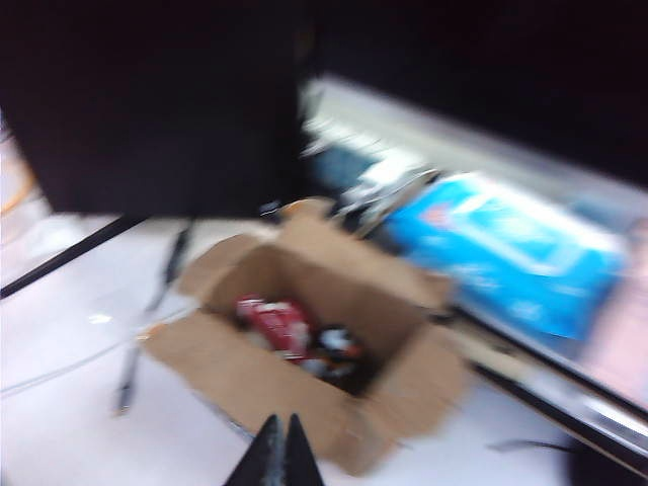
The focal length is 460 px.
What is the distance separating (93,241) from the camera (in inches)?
26.77

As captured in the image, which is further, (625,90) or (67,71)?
(67,71)

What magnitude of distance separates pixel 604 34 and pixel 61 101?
0.529 m

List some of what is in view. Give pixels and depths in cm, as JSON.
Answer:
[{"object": "paper box", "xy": [305, 345], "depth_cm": 47.9}]

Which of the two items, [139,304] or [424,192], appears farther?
[139,304]

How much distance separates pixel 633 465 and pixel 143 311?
55.4 cm

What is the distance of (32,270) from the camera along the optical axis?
2.083 ft

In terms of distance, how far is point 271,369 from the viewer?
1.246ft

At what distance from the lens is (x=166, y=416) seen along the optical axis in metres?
0.488

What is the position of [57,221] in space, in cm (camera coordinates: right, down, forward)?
(-41.8, -3.1, 71.0)

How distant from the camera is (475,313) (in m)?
0.443

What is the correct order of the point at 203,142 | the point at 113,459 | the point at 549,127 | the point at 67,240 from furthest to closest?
the point at 67,240, the point at 203,142, the point at 113,459, the point at 549,127

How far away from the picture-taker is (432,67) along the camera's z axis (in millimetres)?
392

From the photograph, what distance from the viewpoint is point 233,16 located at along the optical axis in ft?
1.440

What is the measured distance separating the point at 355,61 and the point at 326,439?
13.09 inches

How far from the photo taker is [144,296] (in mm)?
608

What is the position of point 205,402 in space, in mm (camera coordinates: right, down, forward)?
(-135, 174, 501)

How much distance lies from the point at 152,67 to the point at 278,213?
0.234m
